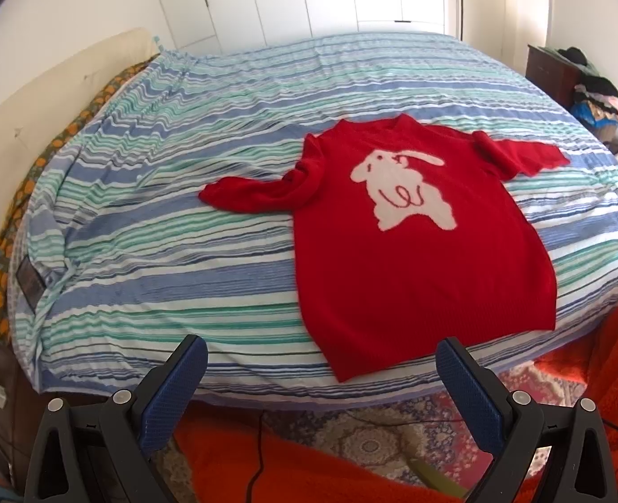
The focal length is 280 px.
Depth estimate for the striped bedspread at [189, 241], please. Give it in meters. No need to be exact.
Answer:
That's 0.42 metres.
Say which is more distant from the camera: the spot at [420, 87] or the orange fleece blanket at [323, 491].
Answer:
I'd go with the spot at [420, 87].
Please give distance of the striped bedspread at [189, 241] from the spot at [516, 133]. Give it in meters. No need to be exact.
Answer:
Close to 0.72 metres.
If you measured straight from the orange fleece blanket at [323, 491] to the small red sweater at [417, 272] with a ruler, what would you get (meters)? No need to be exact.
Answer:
Approximately 0.26 metres.
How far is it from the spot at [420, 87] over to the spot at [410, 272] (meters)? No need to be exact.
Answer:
I get 0.63 metres.
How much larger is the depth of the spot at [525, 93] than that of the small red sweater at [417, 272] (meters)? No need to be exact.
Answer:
0.29 metres farther.
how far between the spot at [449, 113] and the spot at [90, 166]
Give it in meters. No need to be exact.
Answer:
I'd say 0.95 metres.
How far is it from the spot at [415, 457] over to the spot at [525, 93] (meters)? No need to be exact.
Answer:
approx 1.16 metres
